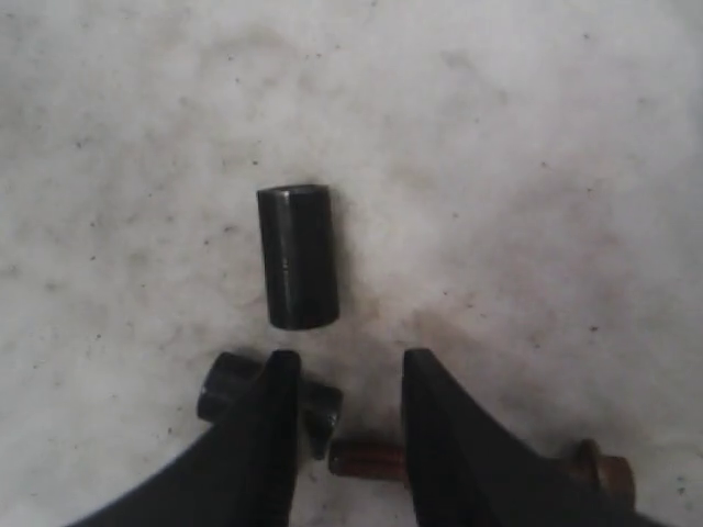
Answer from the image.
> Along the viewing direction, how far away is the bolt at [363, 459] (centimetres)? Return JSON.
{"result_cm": 14}
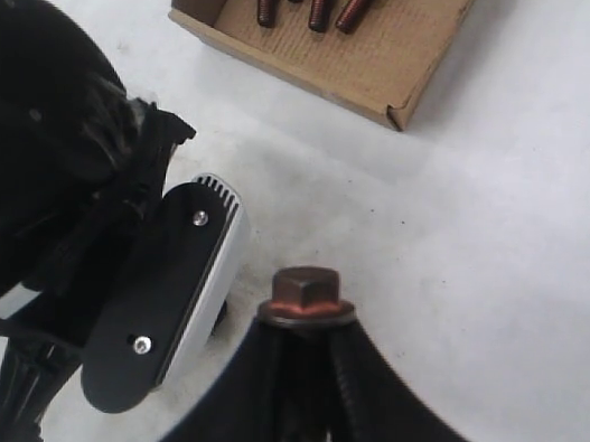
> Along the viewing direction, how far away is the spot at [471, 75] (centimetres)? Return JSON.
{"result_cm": 30}
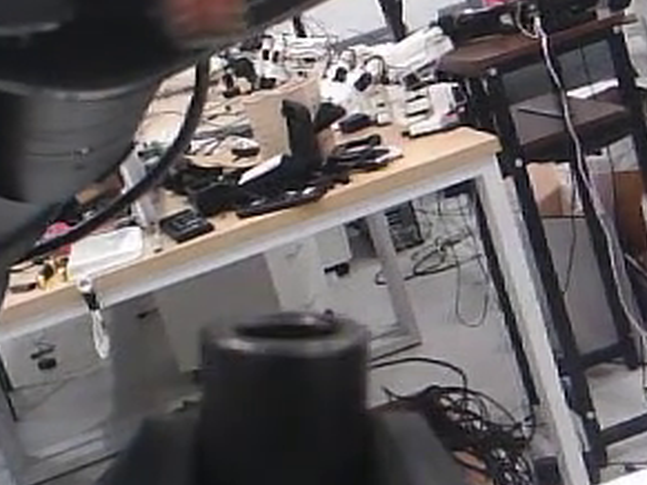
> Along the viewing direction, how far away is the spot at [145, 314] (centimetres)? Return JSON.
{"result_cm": 355}
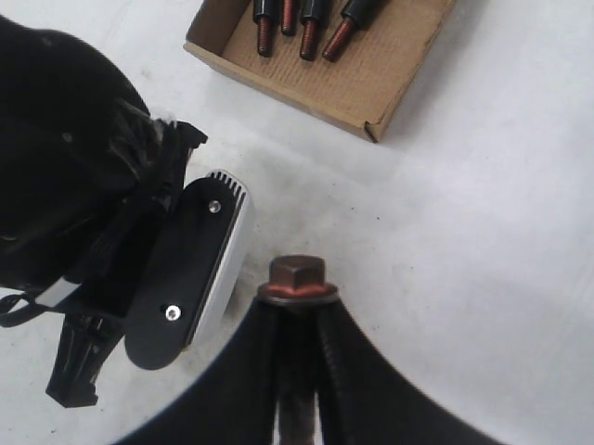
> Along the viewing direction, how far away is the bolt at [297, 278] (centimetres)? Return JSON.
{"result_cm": 11}
